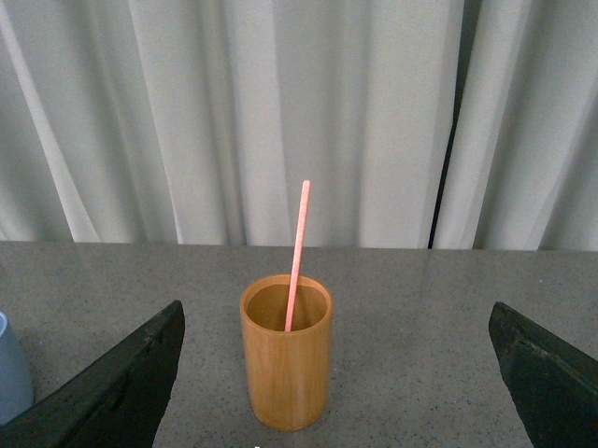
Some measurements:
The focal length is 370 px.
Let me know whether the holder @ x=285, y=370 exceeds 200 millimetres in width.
nope
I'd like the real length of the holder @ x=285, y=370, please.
147 millimetres
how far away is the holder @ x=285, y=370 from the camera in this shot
310 millimetres
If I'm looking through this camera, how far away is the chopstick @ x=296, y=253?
351 millimetres
